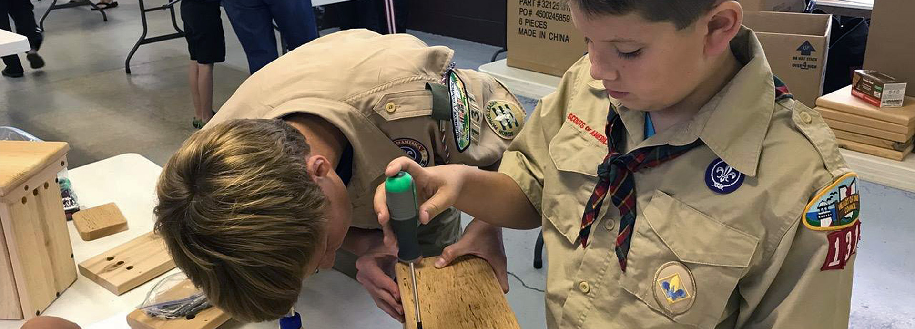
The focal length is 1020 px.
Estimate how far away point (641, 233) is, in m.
1.272
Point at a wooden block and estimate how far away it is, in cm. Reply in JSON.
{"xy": [129, 264], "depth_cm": 154.4}
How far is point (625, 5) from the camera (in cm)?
111.4
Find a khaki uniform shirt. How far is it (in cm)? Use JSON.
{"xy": [383, 106], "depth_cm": 152.4}
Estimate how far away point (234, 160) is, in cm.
127.1
